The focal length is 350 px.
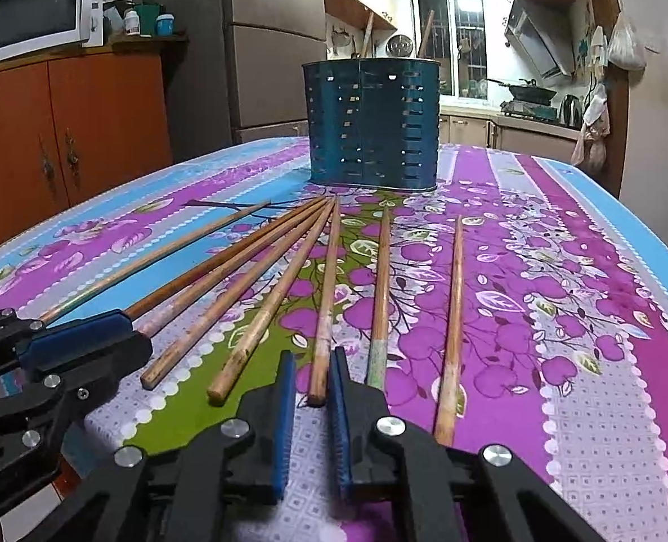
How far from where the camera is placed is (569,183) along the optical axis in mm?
431

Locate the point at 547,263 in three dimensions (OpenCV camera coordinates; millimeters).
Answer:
(147, -6, 205)

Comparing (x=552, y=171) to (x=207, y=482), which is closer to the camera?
(x=207, y=482)

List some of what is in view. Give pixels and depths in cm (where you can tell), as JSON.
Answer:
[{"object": "microwave", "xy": [30, 18]}, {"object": "fridge", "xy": [267, 21], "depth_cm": 91.0}, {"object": "orange cabinet", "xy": [41, 144], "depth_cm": 60.2}, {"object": "holder", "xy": [373, 125], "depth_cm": 32.6}]

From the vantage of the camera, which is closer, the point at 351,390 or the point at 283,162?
the point at 351,390

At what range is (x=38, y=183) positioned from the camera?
2.035 feet

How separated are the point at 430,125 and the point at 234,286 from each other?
0.259 m

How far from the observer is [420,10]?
2.777 meters

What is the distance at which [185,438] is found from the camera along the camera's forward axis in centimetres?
10.0

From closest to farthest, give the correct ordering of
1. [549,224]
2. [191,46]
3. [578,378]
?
[578,378] < [549,224] < [191,46]

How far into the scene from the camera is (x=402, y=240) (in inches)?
9.41

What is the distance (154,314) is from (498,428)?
17.0cm

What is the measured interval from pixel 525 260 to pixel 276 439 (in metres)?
0.203

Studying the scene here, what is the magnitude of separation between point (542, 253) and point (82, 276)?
1.116ft

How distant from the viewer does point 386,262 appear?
0.672 ft

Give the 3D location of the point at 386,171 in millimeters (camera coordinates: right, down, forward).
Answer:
(55, -104, 347)

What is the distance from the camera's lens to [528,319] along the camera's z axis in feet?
0.503

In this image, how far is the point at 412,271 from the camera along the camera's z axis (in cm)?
19.9
